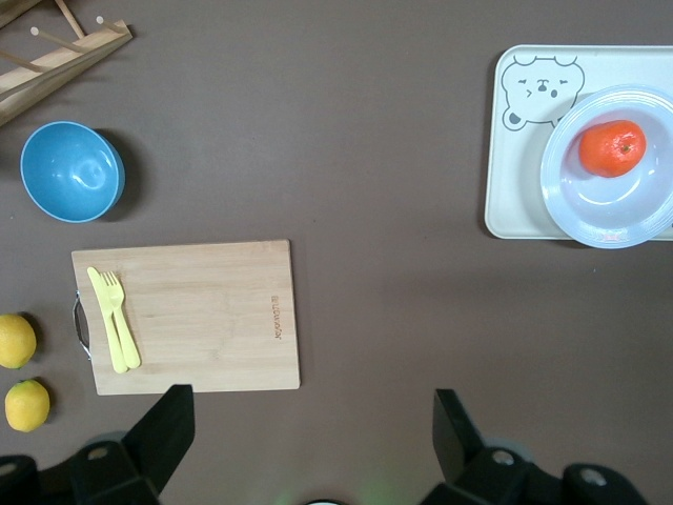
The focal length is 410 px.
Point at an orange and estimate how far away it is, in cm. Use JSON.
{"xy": [613, 146], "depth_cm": 52.6}
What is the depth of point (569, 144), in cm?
57.9
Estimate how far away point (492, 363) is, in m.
0.65
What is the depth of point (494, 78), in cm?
56.5
